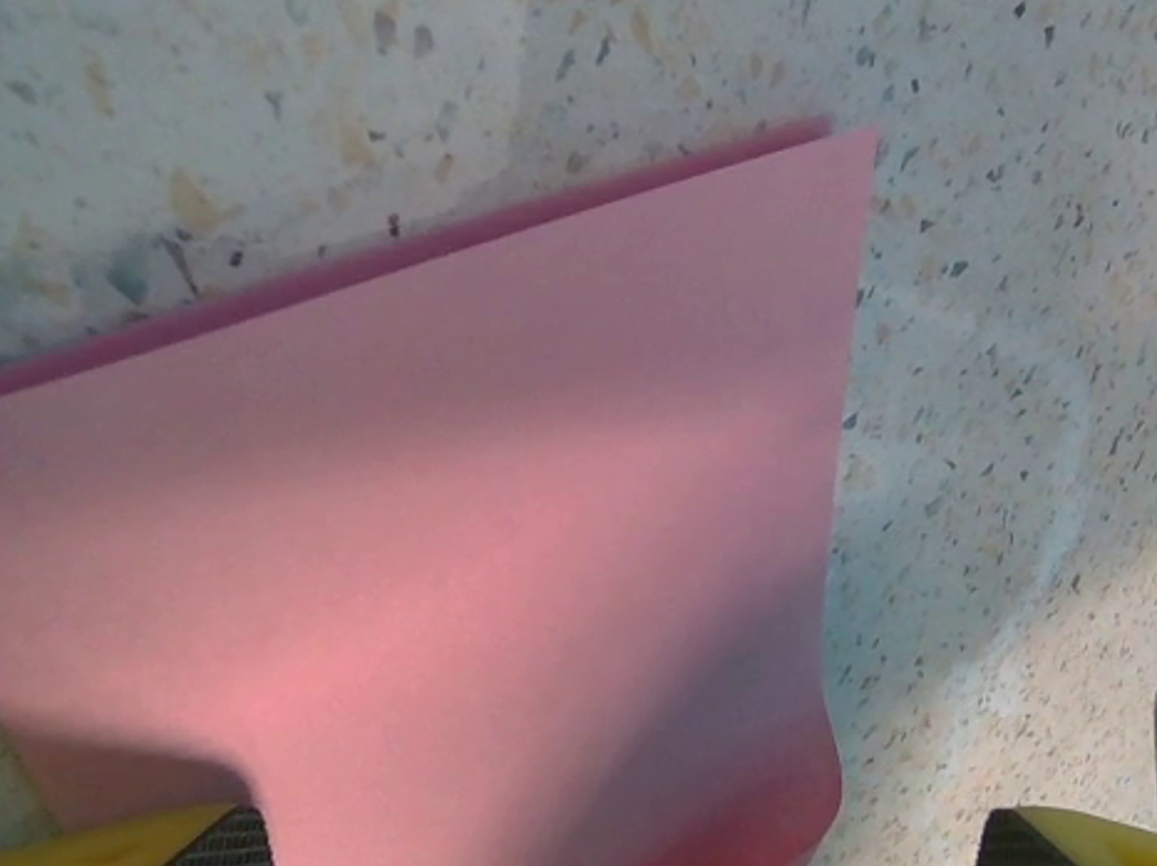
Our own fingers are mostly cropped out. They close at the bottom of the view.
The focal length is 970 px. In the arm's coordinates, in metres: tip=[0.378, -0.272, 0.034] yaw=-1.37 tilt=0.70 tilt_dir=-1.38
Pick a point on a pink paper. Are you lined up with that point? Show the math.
Pink paper: pixel (430, 557)
Going straight down, the gripper lands at: (491, 731)
Error right in the image ≈ -0.005 m
Error up in the image ≈ 0.025 m
Image right, in the arm's axes = (cos(yaw), sin(yaw)) = (cos(-1.37), sin(-1.37)) = (0.199, -0.980)
Image up, in the arm's axes = (-sin(yaw), cos(yaw)) = (0.980, 0.199)
Move = error right × image right + error up × image up = -0.005 × (0.199, -0.980) + 0.025 × (0.980, 0.199) = (0.024, 0.010) m
Target = tip + move = (0.378, -0.272) + (0.024, 0.010) = (0.402, -0.262) m
Length of the move = √(0.024² + 0.010²) = 0.026 m
Lined up (within 0.02 m)? 0.026 ≥ 0.02, so no
